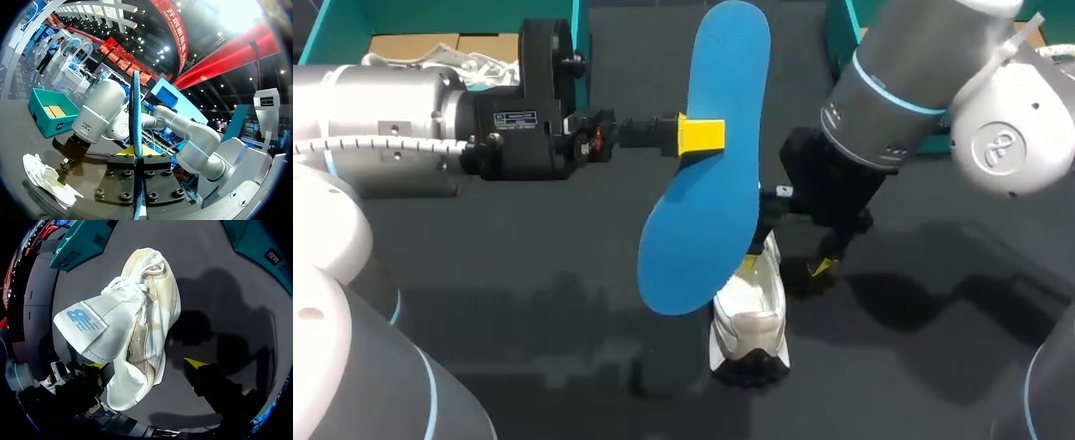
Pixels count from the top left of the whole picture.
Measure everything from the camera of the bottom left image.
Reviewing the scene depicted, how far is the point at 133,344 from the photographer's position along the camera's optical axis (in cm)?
9.5

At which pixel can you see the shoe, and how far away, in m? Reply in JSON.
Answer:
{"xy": [142, 325], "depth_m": 0.101}

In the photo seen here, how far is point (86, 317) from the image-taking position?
0.063 metres

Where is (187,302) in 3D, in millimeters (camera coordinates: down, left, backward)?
(-43, -74, -170)

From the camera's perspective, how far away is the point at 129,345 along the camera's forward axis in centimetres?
9.1

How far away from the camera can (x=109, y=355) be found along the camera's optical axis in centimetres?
6.9

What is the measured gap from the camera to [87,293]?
0.273m

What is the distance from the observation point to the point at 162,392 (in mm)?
201

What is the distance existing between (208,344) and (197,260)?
17.1 cm

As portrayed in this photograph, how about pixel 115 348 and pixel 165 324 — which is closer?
pixel 115 348

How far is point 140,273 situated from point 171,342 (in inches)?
5.43

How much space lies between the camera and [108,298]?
8.9 centimetres

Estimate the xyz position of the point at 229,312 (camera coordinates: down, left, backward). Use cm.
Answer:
(-2.6, -15.7, -13.9)

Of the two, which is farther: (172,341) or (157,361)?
(172,341)

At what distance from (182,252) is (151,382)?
253 millimetres

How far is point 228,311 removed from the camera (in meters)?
0.139

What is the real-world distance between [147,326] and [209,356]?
14.7cm

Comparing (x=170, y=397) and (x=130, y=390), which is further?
(x=170, y=397)
